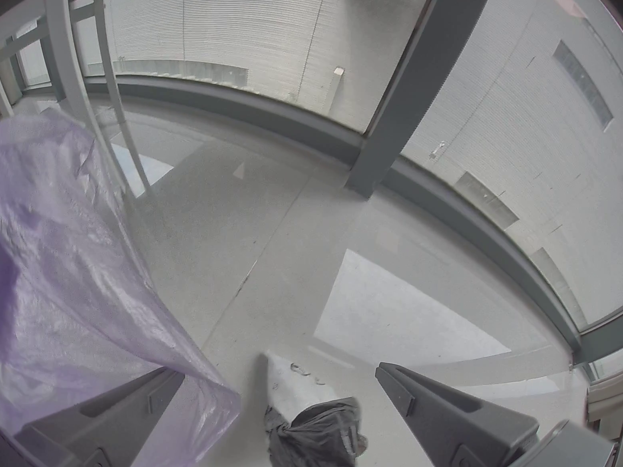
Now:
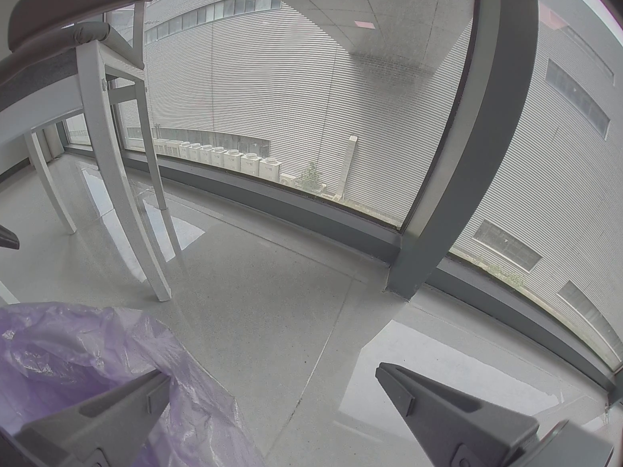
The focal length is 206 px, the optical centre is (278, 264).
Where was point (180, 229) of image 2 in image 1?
[137, 135]
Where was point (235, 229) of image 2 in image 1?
[194, 132]
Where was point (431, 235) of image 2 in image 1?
[388, 126]
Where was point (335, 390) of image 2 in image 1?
[283, 270]
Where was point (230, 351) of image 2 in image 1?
[179, 233]
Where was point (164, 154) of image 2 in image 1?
[125, 74]
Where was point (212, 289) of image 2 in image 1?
[166, 182]
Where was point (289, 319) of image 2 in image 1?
[241, 205]
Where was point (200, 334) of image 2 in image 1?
[151, 221]
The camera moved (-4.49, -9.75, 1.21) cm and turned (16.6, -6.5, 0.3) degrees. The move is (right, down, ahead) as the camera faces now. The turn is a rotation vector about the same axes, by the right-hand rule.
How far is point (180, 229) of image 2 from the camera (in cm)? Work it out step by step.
Match in image 1: (137, 135)
Lens distortion: too large to triangulate
Estimated depth ≈ 52.9 cm
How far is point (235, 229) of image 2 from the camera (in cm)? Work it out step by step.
Match in image 1: (194, 132)
Lens distortion: too large to triangulate
Estimated depth ≈ 53.6 cm
